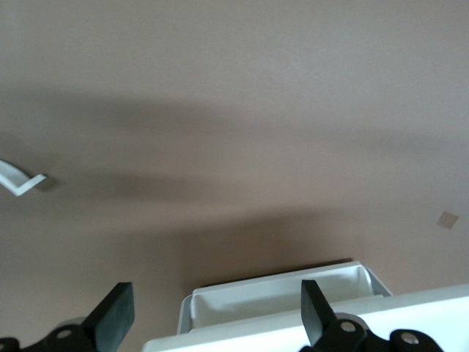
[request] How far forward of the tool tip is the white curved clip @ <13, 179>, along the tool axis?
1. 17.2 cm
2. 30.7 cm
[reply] 1. 17.2 cm
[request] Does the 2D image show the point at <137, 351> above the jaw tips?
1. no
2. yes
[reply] 1. no
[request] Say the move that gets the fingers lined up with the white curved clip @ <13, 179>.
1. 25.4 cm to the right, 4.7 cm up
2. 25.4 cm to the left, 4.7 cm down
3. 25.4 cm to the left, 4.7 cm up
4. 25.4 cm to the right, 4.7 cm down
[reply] 3. 25.4 cm to the left, 4.7 cm up
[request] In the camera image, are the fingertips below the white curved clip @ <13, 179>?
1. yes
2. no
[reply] 1. yes
